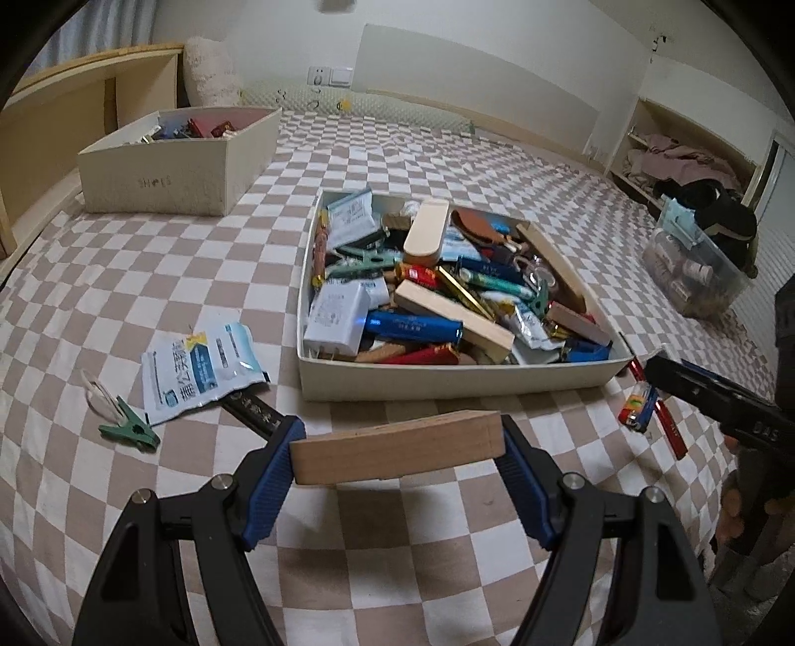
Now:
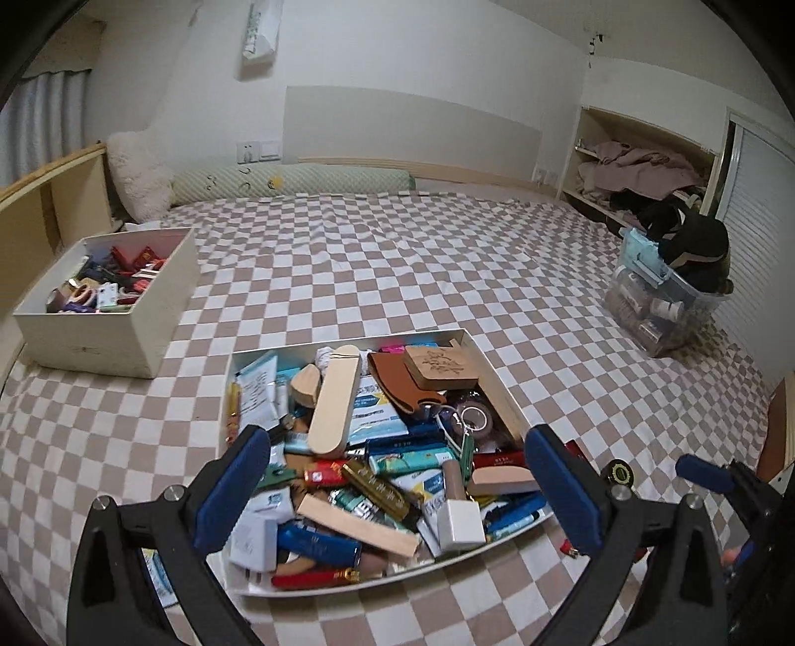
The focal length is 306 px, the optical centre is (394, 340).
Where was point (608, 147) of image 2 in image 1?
[658, 139]
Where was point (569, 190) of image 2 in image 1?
[616, 171]
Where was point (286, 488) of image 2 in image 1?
[380, 278]
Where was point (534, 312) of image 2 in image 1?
[582, 242]
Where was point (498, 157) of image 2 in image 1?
[554, 124]
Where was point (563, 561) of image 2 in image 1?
[621, 429]
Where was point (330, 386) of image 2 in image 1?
[425, 214]
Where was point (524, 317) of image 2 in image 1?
[574, 242]
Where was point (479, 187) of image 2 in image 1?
[533, 148]
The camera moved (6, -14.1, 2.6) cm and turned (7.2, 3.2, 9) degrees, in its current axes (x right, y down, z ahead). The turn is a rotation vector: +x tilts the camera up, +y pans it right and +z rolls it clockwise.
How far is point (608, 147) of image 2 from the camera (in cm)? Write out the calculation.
Match in image 1: (658, 139)
Lens distortion: too large to triangulate
Estimated depth ≈ 99.8 cm
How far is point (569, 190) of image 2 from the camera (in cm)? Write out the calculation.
Match in image 1: (616, 171)
Lens distortion: too large to triangulate
Estimated depth ≈ 132.4 cm
